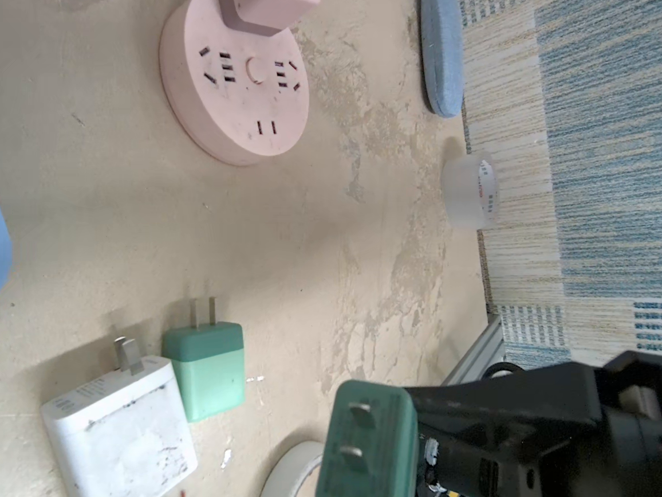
(1) Pushing it toward the image centre, which direction does the white charger @ (117, 426) go: right or left?
Solution: right
(2) Sorting the white charger @ (117, 426) and the round pink power strip @ (235, 82) by pixel x in descending order, which comes first, the white charger @ (117, 426) or the round pink power strip @ (235, 82)?
Solution: the round pink power strip
